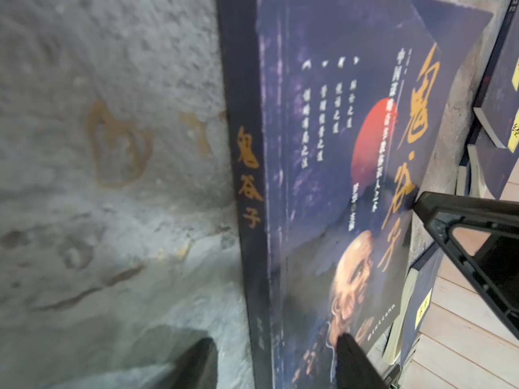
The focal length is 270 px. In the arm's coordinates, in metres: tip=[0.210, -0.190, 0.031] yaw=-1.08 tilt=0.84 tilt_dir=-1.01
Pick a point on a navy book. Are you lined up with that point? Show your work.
Navy book: at (338, 70)
Where the gripper would land, going straight down: (265, 336)
Gap right in the picture ≈ 0.024 m
Gap up in the picture ≈ 0.083 m
Picture right, in the arm's axes = (cos(yaw), sin(yaw)) = (cos(-1.08), sin(-1.08)) = (0.471, -0.882)
Picture up, in the arm's axes = (-sin(yaw), cos(yaw)) = (0.882, 0.471)
Move = gap right · picture right + gap up · picture up = 0.024 · (0.471, -0.882) + 0.083 · (0.882, 0.471) = (0.085, 0.018) m
Target = tip + move = (0.210, -0.190) + (0.085, 0.018) = (0.295, -0.172) m
Distance to move = √(0.085² + 0.018²) = 0.087 m
Lined up (within 0.02 m)? 0.087 ≥ 0.02, so no
